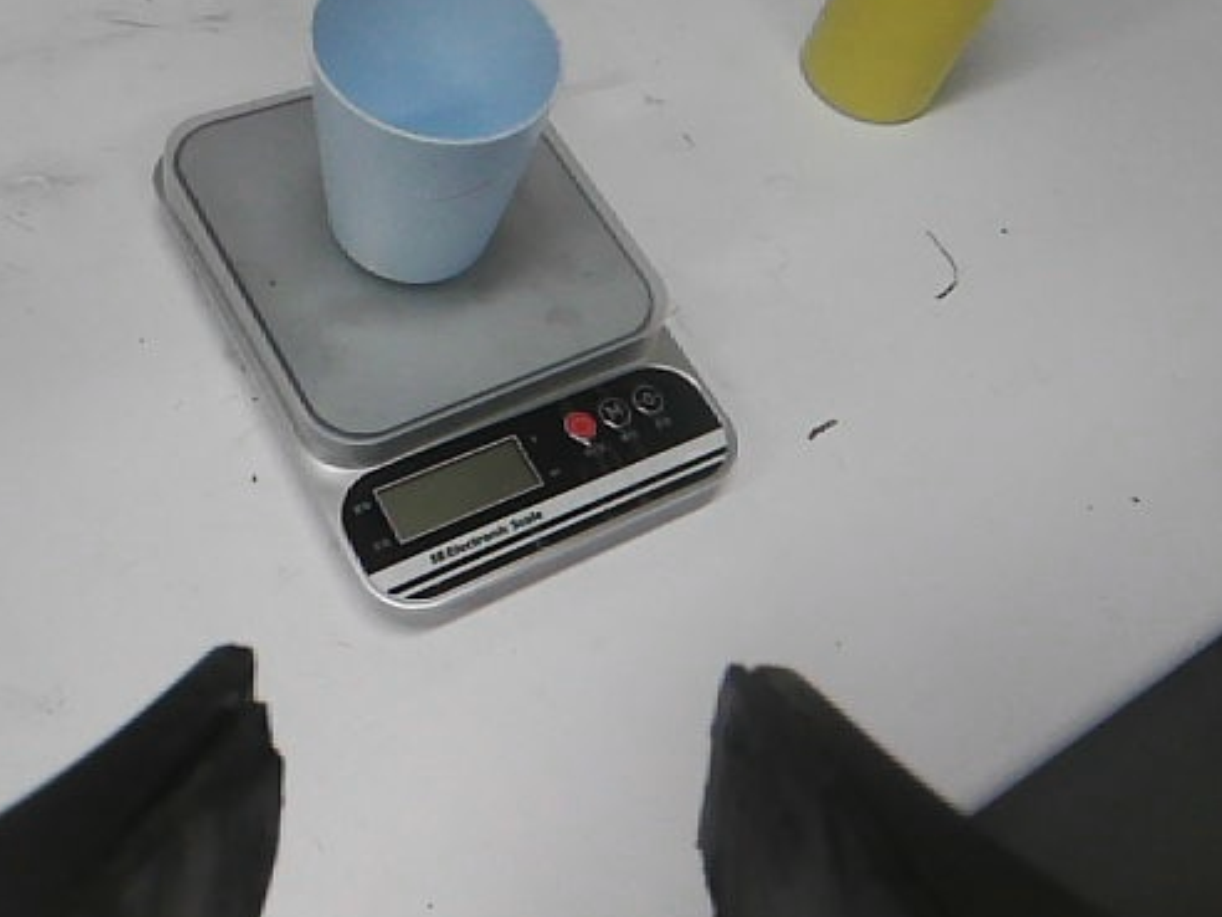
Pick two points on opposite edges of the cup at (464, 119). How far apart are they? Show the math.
Physical size: about 6.8 cm
Edges: (316, 119), (545, 119)
Size in the image = 545 - 316 = 229 px
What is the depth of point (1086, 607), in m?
0.449
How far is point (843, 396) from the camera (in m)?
0.477
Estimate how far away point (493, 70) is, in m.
0.396
